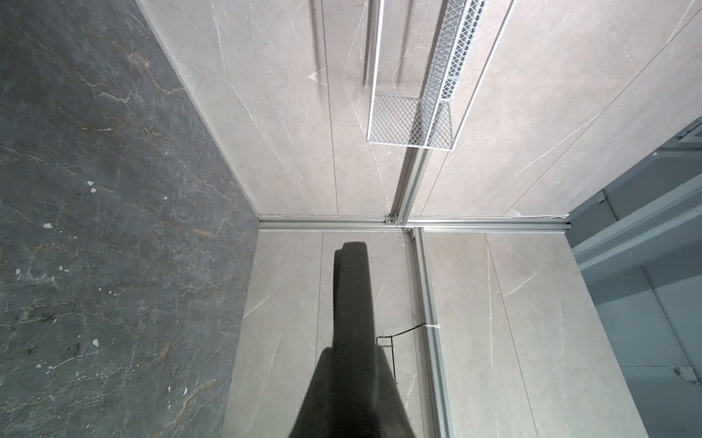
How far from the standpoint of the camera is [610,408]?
63.9 centimetres

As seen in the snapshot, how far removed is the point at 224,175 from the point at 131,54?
0.26 m

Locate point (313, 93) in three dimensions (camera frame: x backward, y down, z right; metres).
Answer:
(-0.470, -0.206, -0.065)

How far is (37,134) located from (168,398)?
35.3 centimetres

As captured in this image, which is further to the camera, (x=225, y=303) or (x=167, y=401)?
(x=225, y=303)

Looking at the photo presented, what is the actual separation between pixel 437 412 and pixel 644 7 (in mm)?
745

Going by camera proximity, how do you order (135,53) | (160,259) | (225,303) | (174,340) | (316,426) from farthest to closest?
(225,303), (174,340), (160,259), (135,53), (316,426)

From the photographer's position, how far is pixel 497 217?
2.754 ft

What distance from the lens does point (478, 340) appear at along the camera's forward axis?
0.70m

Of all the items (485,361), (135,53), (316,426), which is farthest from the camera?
(485,361)

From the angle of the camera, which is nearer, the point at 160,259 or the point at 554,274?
the point at 160,259

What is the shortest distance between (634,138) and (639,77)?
0.594 ft

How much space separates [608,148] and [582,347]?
0.47 metres

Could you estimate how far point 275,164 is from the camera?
2.044 ft

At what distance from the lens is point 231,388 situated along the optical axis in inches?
25.74

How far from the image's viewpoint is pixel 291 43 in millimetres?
398

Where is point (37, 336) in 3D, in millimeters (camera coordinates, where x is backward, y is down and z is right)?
(-231, 92, -262)

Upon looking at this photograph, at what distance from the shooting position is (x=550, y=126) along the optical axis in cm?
52.8

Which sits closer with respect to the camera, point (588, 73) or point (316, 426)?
point (316, 426)

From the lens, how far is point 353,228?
0.84 m

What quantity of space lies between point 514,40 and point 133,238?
1.886ft

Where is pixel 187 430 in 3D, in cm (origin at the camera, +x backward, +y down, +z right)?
(-44.5, 31.8, -26.4)

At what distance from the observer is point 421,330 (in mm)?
707
